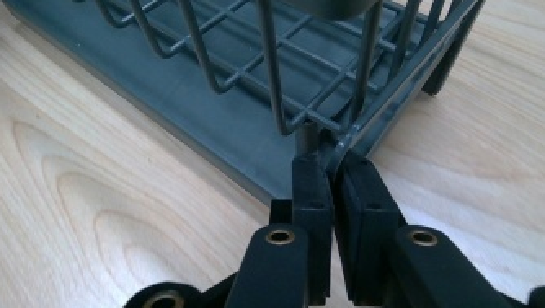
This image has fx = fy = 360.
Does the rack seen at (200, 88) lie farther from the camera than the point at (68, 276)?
Yes.
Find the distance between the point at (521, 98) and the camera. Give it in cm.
~16 cm.
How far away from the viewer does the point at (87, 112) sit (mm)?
~185 mm.
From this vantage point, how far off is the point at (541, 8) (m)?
~0.19 m.
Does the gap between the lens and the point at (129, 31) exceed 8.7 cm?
Yes.
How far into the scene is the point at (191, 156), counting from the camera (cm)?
~16 cm.
